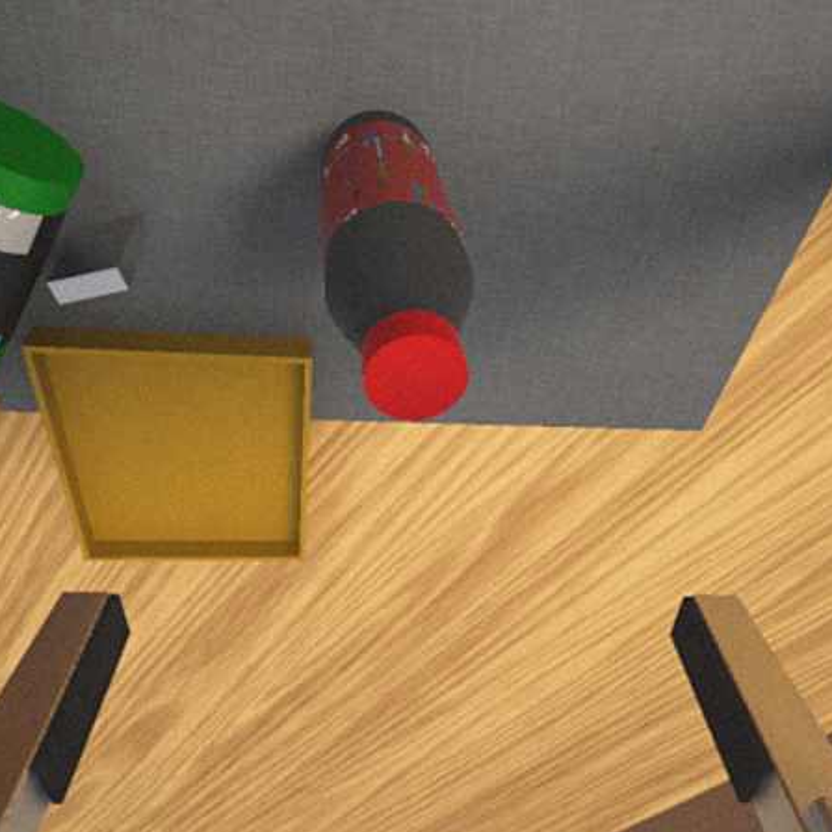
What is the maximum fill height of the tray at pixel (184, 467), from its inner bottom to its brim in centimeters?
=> 1.5
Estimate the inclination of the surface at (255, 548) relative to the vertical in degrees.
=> 9
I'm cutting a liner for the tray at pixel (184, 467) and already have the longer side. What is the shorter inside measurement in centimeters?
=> 13.3
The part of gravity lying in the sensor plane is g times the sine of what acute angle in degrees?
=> 40
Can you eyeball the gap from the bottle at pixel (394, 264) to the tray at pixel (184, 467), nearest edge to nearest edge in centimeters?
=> 7.1
